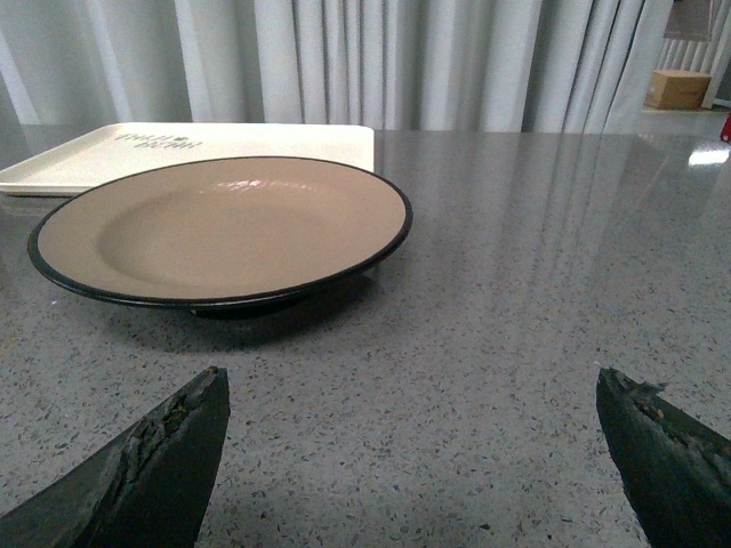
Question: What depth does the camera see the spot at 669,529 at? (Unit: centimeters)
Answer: About 7.9 centimeters

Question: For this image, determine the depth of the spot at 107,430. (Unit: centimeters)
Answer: About 19.4 centimeters

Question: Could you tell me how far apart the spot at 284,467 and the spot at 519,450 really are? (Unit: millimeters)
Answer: About 97 millimeters

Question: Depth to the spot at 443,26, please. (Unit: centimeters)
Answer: About 62.9 centimeters

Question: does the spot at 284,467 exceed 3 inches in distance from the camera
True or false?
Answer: True

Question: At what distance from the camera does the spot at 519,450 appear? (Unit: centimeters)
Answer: About 18.9 centimeters

